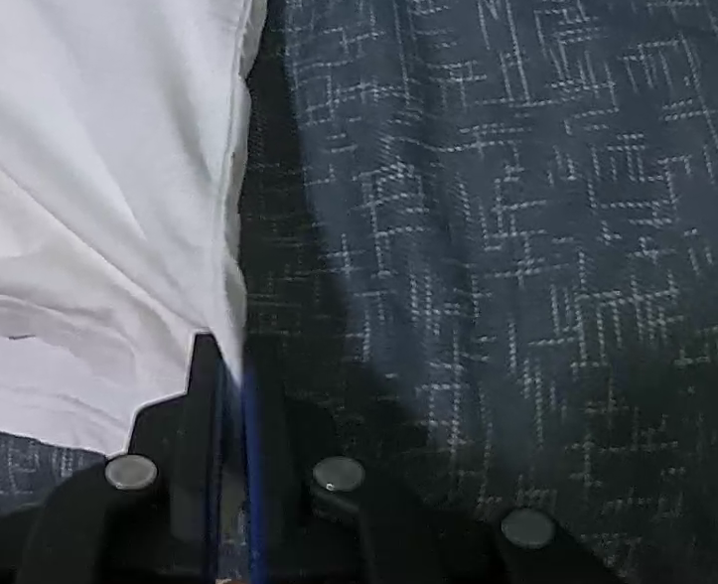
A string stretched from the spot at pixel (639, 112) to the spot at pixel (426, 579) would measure 13.5 cm.
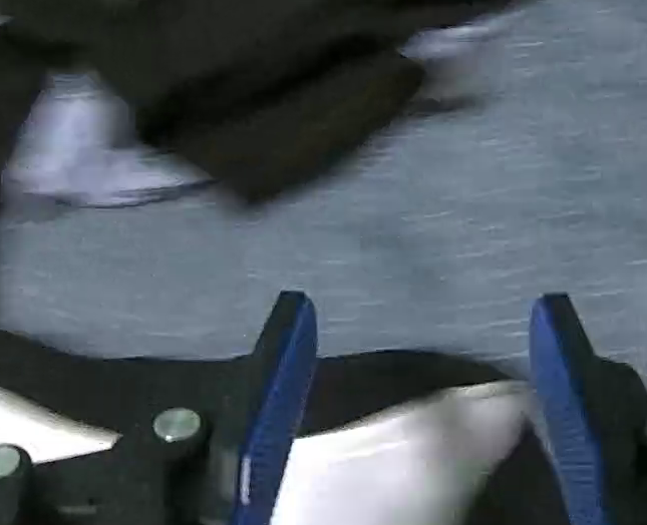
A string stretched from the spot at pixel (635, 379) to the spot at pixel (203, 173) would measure 21.5 cm.
